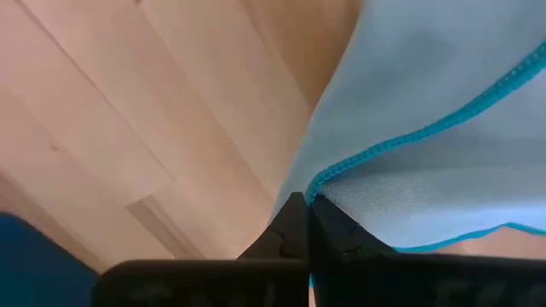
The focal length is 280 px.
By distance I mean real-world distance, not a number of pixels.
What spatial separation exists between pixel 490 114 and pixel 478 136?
0.036ft

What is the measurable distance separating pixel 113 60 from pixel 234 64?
0.058 m

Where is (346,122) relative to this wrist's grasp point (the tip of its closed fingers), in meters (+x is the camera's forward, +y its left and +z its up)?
(0.020, -0.023, 0.034)

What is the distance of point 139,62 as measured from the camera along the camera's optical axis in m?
0.130

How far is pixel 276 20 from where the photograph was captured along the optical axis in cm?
11.8

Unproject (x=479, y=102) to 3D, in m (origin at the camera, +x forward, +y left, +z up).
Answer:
(0.123, -0.092, 0.024)

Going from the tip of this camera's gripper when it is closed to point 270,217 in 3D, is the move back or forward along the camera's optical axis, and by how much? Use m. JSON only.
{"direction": "forward", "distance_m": 0.058}

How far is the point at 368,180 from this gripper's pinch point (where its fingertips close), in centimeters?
3.4

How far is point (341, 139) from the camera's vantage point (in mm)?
130

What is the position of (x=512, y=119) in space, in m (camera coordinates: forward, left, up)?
(0.125, -0.108, 0.016)

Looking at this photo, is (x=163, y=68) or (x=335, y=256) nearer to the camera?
(x=335, y=256)

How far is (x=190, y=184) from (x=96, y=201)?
6.6 centimetres

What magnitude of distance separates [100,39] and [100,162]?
0.070 meters

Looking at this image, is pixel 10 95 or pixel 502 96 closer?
pixel 502 96

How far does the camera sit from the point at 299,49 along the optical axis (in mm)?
123

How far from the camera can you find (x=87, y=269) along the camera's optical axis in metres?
0.204

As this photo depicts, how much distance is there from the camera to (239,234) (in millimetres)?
179

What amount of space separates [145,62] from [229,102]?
0.043m

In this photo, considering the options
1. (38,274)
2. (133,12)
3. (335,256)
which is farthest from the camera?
(38,274)

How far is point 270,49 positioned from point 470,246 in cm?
16.9

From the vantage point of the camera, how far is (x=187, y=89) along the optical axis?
5.32 inches

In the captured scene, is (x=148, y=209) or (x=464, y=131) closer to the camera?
(x=464, y=131)

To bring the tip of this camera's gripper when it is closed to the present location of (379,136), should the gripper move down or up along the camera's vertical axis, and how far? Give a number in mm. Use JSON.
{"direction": "up", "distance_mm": 27}

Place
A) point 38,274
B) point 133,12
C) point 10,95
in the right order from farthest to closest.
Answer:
point 38,274, point 10,95, point 133,12

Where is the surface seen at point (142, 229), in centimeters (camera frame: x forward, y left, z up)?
(18.3, 8.8, -5.0)

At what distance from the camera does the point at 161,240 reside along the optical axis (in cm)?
18.8

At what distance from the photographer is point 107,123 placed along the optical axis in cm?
14.7
